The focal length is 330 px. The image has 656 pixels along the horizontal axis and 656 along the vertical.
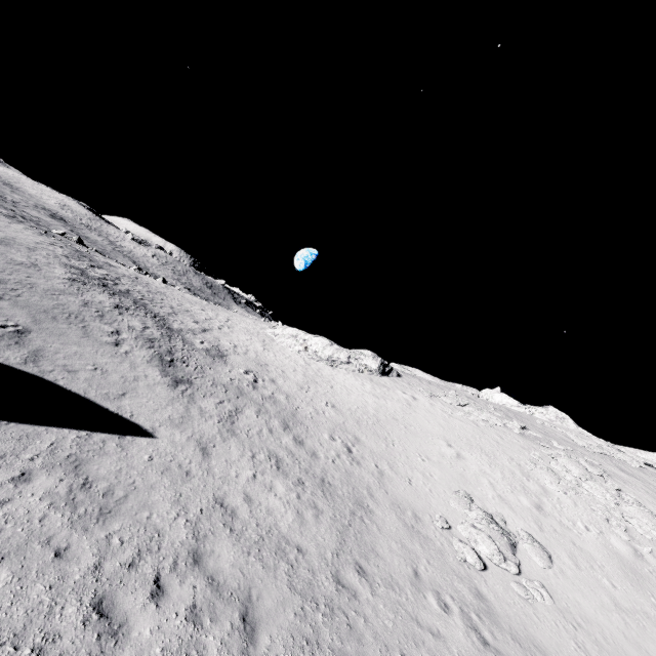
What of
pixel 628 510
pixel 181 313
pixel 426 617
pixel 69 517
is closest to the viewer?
pixel 69 517

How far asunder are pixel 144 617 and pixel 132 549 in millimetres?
1493

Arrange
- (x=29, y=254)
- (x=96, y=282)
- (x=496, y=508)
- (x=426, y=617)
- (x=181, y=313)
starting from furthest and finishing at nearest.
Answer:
1. (x=181, y=313)
2. (x=96, y=282)
3. (x=29, y=254)
4. (x=496, y=508)
5. (x=426, y=617)

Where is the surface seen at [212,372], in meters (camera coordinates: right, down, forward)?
(-6.78, 2.62, 19.30)

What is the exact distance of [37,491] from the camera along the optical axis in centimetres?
736

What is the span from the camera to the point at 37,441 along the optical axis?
8.66m

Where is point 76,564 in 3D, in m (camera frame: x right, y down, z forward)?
(-4.89, 4.59, 6.37)

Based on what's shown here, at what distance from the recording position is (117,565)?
6746 mm

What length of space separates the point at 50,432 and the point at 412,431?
19.7m

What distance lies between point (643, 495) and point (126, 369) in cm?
3369

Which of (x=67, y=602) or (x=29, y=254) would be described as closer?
(x=67, y=602)

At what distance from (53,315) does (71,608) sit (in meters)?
14.0

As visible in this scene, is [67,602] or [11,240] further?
[11,240]

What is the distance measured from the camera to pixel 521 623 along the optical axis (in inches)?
418

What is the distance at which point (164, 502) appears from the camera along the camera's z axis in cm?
890

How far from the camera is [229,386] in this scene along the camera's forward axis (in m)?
18.5

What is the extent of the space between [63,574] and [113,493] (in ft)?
7.63

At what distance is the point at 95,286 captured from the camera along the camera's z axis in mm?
23547

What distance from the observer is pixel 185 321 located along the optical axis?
91.0 ft

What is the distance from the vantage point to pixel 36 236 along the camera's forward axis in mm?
31781

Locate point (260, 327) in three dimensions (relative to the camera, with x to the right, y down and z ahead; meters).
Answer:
(-8.71, -0.07, 42.53)

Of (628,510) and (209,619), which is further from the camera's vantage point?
(628,510)

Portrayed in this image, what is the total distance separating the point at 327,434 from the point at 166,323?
14626 millimetres
